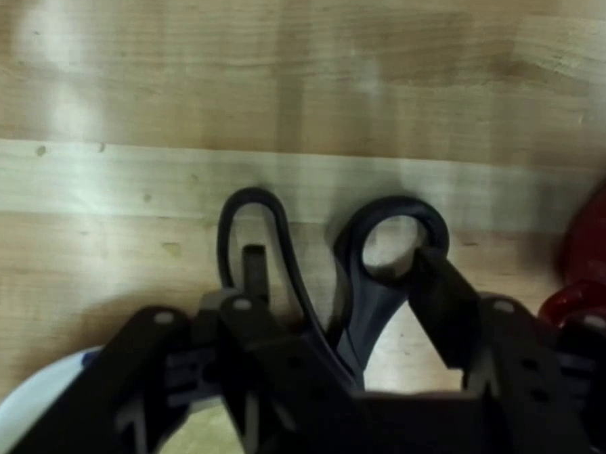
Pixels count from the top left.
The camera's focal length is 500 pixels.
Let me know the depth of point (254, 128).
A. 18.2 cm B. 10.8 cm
A.

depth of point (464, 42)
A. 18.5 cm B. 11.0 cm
A.

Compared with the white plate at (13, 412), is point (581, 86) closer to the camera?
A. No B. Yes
A.

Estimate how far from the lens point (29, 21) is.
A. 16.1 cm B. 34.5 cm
A.

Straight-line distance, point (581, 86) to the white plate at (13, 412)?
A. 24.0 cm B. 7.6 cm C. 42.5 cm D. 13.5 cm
A.

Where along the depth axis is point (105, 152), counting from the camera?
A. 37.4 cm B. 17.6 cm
B.

